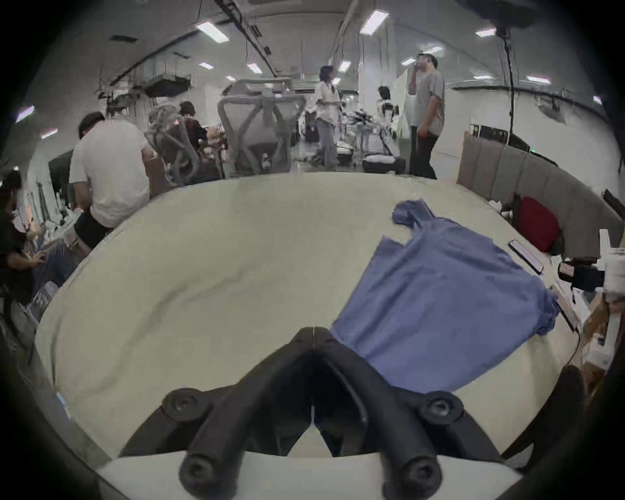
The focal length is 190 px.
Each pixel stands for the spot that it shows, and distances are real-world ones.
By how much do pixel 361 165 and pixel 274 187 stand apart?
3097 mm

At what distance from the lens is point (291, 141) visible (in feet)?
3.638

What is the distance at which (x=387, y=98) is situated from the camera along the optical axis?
2.073 meters

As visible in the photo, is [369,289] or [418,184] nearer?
[369,289]

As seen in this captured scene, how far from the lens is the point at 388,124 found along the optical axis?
222.2 centimetres

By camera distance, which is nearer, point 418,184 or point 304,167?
point 418,184

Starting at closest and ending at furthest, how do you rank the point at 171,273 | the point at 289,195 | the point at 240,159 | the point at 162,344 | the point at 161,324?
1. the point at 162,344
2. the point at 161,324
3. the point at 171,273
4. the point at 289,195
5. the point at 240,159

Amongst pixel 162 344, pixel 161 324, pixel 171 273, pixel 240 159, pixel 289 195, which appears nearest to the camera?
pixel 162 344

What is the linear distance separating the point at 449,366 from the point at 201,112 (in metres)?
7.182

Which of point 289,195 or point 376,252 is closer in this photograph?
point 376,252

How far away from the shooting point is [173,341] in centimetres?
19.9

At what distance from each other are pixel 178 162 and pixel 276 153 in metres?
0.864

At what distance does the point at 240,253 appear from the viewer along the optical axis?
1.203 ft

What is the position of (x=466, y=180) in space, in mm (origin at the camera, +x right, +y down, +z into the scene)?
(968, -443, 855)

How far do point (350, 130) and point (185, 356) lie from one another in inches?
161.86

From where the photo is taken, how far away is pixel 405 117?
8.509 ft

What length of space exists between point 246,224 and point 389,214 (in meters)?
0.408

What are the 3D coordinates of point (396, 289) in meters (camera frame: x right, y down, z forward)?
(0.134, 0.062, 0.276)

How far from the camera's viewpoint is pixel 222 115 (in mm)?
743

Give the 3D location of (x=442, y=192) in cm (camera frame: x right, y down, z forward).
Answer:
(62.4, -27.9, 73.0)

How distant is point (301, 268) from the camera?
0.330 metres

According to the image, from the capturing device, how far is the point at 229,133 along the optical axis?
0.859 m

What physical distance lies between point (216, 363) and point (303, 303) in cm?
15.0
